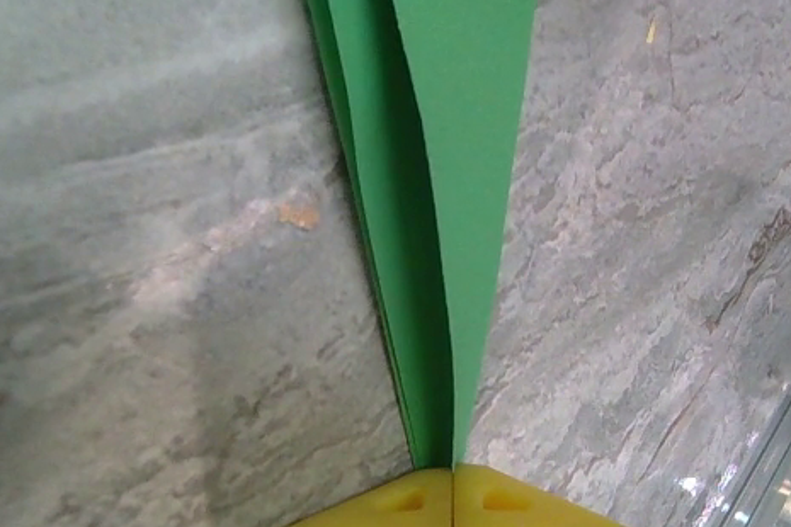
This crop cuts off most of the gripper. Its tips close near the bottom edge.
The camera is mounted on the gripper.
Operator: What's the remaining forward stroke to the paper at pixel column 438, row 102? In cm, please. Leave out the unit.
Robot: 0.5
Operator: Is the pointing axis of your fingers within 4 centimetres of the paper at pixel column 438, row 102? True or false?
Robot: false
